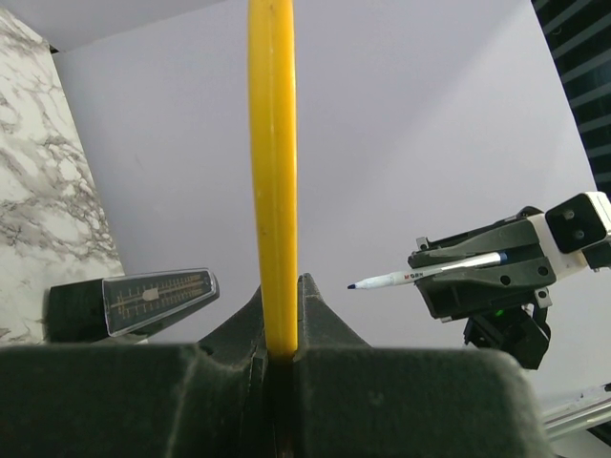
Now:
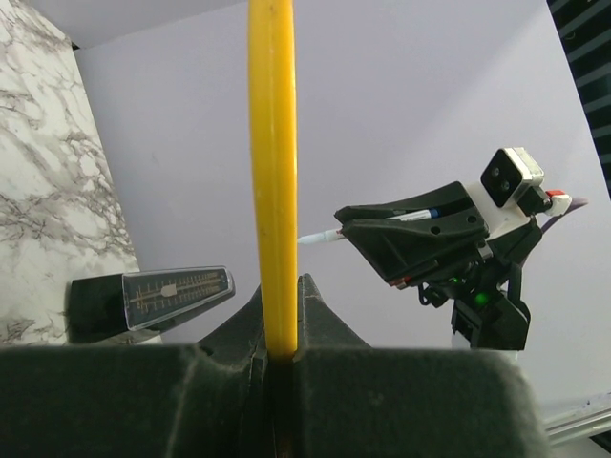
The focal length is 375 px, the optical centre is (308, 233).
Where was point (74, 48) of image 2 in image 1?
[53, 51]
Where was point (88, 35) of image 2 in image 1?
[67, 37]
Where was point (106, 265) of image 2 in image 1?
[88, 271]
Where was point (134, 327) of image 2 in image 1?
[115, 333]
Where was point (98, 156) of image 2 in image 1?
[79, 161]
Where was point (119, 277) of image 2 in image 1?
[100, 282]
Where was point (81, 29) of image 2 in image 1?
[60, 31]
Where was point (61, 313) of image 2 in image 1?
[39, 321]
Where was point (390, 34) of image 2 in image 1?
[373, 31]
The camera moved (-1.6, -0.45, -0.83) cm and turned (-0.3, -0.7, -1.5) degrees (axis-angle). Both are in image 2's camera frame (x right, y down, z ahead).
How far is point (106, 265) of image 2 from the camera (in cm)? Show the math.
In image 1: (88, 271)
Lens distortion: small
With the camera's turn undone = (88, 271) rotated by (0.3, 0.7, 1.5) degrees = (93, 263)
Disparity in x = 93 - 106 = -13 px
Pixels from centre = 93 - 308 = -215 px
Depth = (focal length · move right - pixels from centre · move ahead) / disparity = (375 · (-1.6) - (-215) · (-0.83)) / (-13) = (-600 - 178.45) / (-13) = -778.45 / (-13) = 59.9 cm
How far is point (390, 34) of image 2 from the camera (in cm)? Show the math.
In image 1: (373, 31)
Lens distortion: small
With the camera's turn undone = (373, 31) rotated by (0.3, 0.7, 1.5) degrees = (383, 30)
Disparity in x = 383 - 390 = -7 px, too small to triangulate
Depth by eye ≈ 76.9 cm
